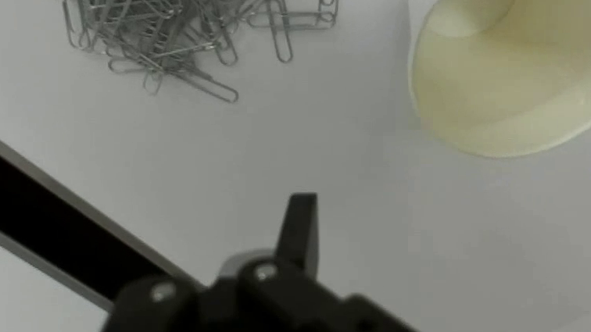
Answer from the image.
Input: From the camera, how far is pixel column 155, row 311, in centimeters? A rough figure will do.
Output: Roughly 11 centimeters.
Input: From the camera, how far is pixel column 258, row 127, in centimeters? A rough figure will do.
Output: Roughly 36 centimeters.
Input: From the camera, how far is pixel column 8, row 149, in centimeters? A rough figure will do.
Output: Roughly 38 centimeters.
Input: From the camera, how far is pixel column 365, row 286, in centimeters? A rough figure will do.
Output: Roughly 45 centimeters.
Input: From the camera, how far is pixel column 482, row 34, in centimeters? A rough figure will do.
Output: Roughly 32 centimeters.
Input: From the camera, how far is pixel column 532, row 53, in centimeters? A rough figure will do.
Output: Roughly 27 centimeters.
